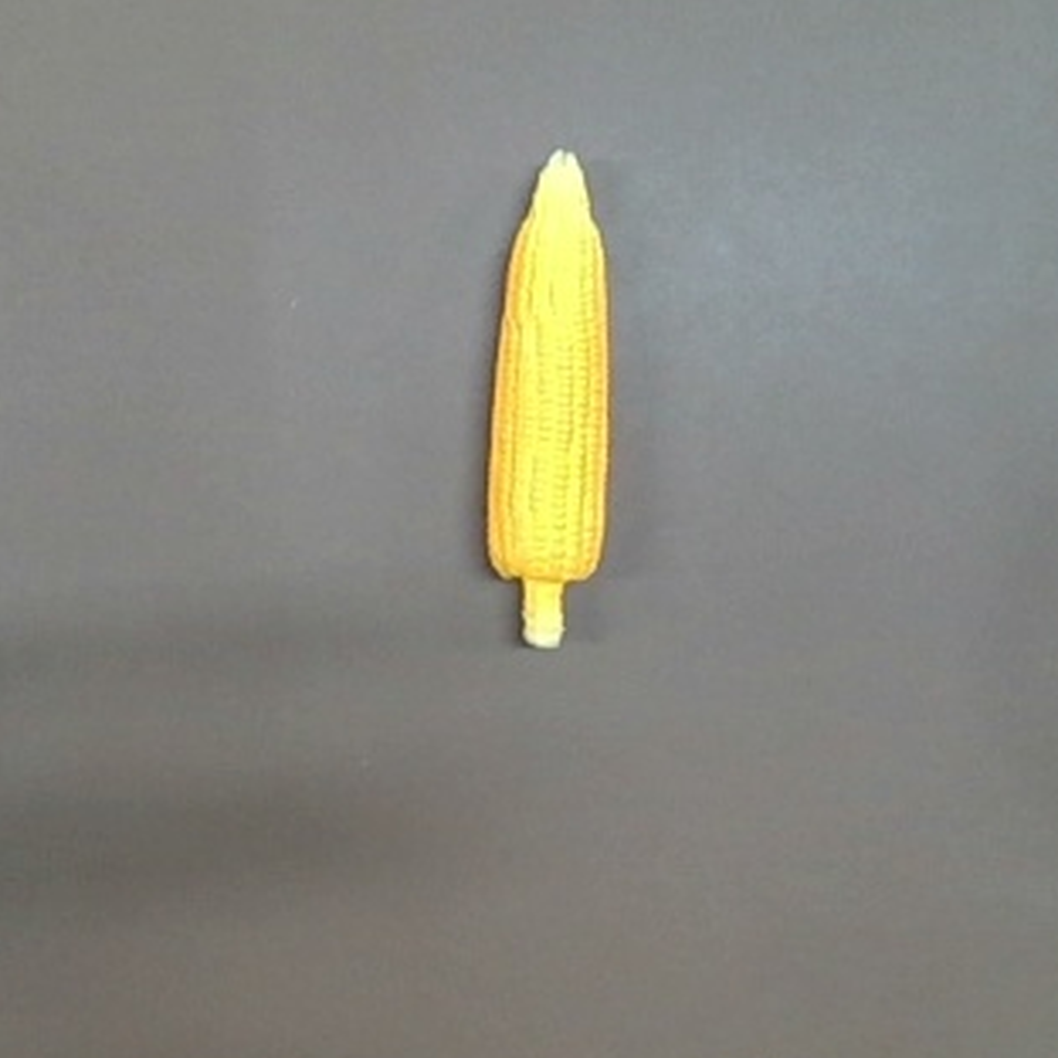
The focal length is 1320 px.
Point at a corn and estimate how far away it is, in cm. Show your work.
Pixel: (547, 408)
Opposite edges: (549, 161), (549, 649)
Span in pixels = 649 − 161 = 488 px
True span ≈ 20.8 cm
Distance = focal length × true span / span in pixels = 1320 × 20.8 / 488 = 56.3 cm
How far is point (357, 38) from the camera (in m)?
0.56
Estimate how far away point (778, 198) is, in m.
0.56
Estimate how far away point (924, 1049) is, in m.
0.61
